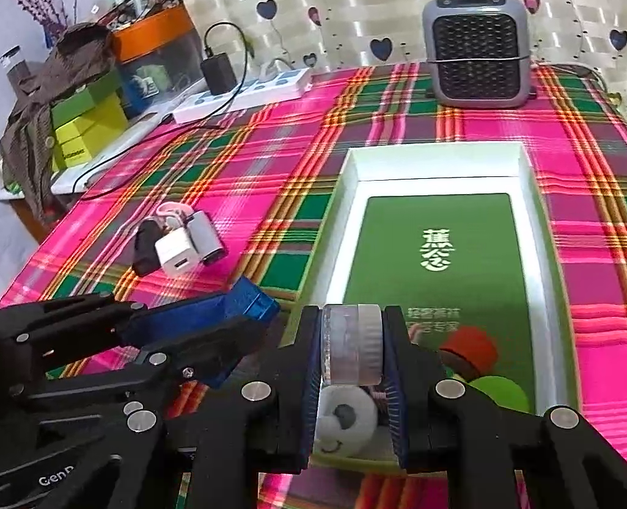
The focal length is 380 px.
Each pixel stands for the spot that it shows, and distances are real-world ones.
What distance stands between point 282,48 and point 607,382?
0.823m

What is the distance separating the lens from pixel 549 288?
189 mm

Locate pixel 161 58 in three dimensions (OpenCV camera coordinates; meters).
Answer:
(-0.371, -0.452, 0.749)

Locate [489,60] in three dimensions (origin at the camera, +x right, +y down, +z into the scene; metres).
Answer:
(0.184, -0.205, 0.327)

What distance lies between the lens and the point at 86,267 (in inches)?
14.87

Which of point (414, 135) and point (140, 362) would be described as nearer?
point (140, 362)

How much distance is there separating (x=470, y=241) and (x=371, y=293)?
8.0 centimetres

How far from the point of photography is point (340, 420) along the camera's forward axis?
0.165 meters

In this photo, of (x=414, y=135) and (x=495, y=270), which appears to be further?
(x=414, y=135)

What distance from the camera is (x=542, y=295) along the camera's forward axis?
0.648 ft

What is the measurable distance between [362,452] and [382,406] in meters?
0.025

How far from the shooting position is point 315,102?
50.3 cm

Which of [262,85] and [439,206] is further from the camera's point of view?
[262,85]

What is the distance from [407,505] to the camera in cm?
14.6

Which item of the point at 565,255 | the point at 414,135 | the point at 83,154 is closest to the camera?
the point at 565,255

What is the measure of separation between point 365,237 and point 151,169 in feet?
1.242

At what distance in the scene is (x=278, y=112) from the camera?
51.2 cm

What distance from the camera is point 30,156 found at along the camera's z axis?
2.098 feet

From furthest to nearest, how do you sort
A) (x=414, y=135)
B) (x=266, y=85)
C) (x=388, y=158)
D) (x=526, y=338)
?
(x=266, y=85)
(x=414, y=135)
(x=388, y=158)
(x=526, y=338)

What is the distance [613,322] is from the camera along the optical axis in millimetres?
167

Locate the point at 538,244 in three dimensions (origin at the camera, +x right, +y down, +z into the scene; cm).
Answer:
(14.7, -0.4, 21.6)

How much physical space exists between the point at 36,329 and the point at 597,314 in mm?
305

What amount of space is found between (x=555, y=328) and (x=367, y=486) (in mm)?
129
